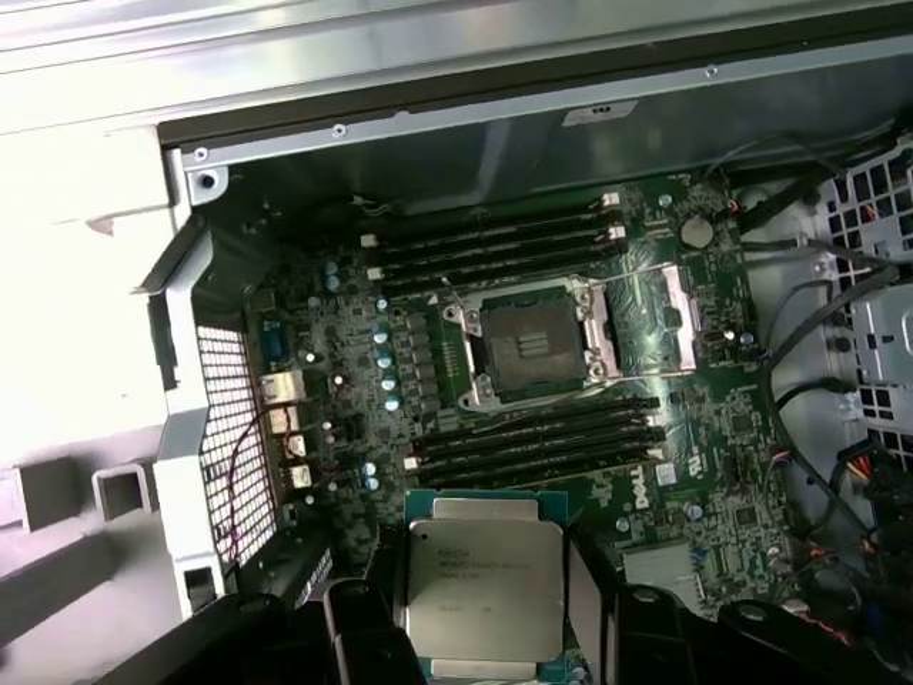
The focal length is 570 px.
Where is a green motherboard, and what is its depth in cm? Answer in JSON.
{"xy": [425, 363], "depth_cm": 34.6}
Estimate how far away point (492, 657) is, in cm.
15.0
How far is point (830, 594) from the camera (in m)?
0.353
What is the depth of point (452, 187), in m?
0.315
